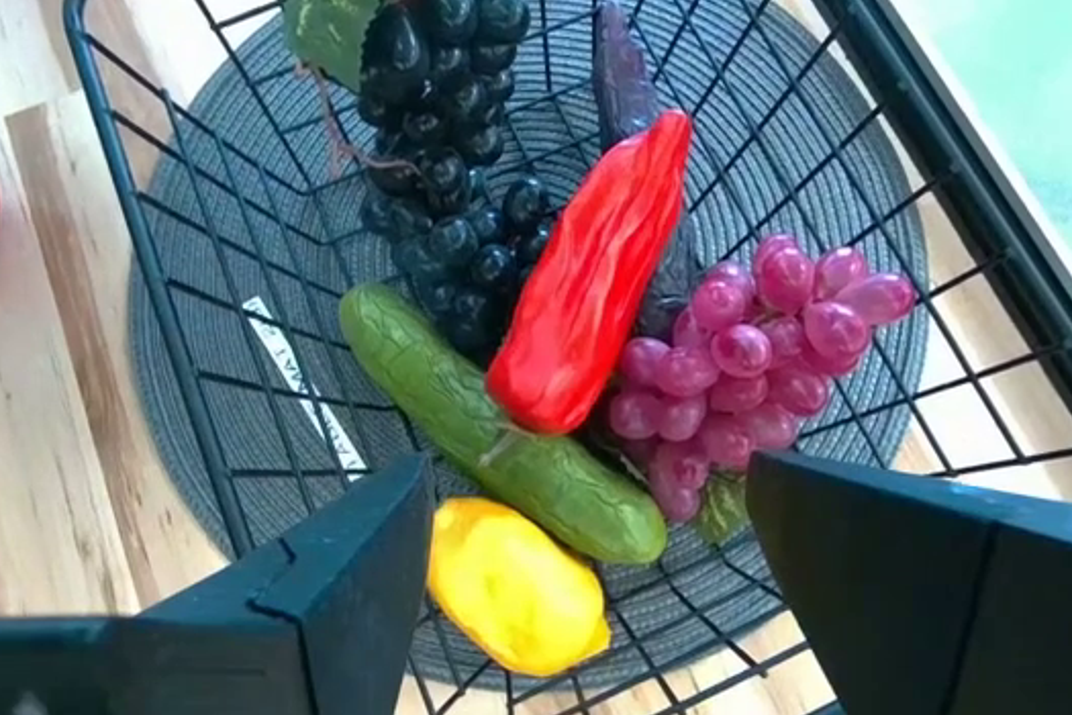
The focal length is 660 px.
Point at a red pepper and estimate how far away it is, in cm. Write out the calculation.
Position in the image: (572, 321)
Edges: (526, 428), (659, 116)
Size in the image = sqrt((659 - 526)^2 + (428 - 116)^2) = 339 px
Real size ≈ 12.4 cm
Depth = focal length * real size / size in the image = 660 * 12.4 / 339 = 24.1 cm
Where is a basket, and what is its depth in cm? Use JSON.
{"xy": [227, 158], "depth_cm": 31.2}
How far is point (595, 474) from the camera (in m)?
0.249
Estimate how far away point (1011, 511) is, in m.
0.062
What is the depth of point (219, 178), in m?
0.315
